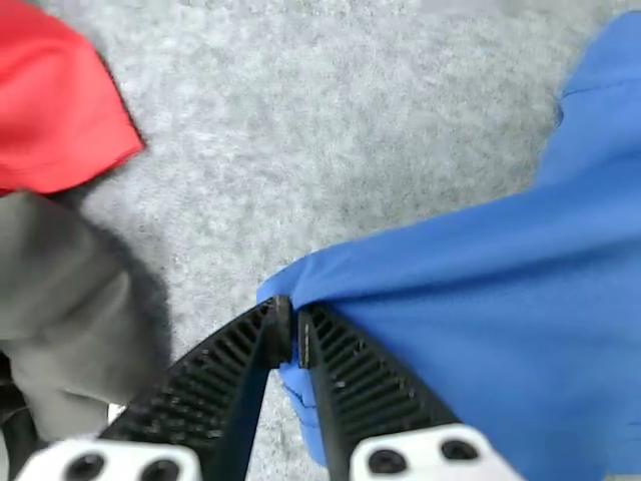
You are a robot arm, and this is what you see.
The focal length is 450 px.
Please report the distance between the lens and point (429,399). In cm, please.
8.8 centimeters.

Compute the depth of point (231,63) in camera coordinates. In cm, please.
19.1 centimeters.

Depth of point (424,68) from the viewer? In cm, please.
19.1 centimeters.

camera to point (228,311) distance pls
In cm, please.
19.3 centimeters.

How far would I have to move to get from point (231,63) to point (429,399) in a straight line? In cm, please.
15.6 centimeters.

